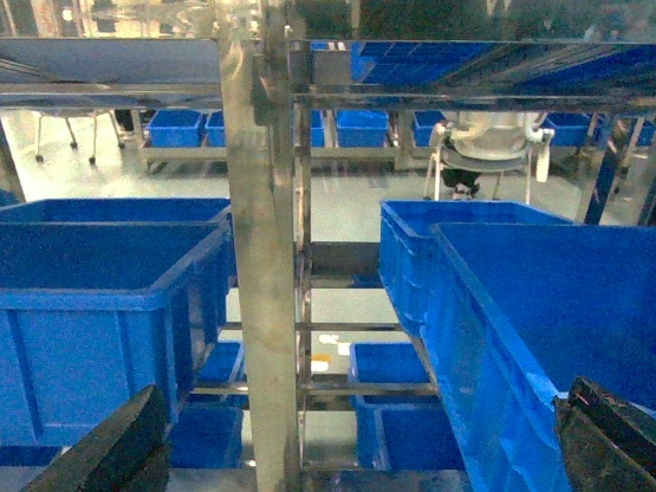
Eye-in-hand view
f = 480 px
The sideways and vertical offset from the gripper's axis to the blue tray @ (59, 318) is 247 millimeters left and 172 millimeters down.
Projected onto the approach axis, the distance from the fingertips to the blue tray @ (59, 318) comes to 290 millimeters.
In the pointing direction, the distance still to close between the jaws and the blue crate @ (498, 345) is 236 millimeters.
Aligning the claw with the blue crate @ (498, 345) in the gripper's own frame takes 134 millimeters right and 164 millimeters down.
